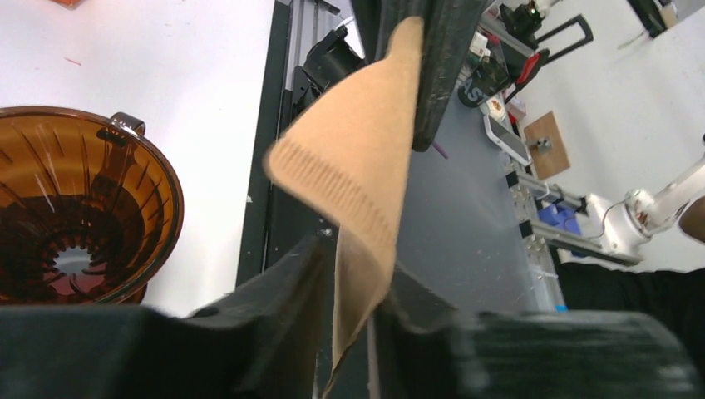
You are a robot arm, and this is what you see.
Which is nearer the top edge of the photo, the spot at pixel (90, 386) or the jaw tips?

The jaw tips are nearer the top of the photo than the spot at pixel (90, 386).

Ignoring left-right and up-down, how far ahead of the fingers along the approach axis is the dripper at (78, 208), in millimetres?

In the pointing direction, the distance still to close between the jaws and the dripper at (78, 208) is 46 mm.

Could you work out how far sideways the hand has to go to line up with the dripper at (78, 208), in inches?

Laterally, the dripper at (78, 208) lies away from the gripper tips by 6.2 in left.

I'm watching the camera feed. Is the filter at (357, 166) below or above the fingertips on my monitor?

The filter at (357, 166) appears above the fingertips in the 2D image.

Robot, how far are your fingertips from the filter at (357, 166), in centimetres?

The filter at (357, 166) is located 7.7 cm from the end effector's fingertips.

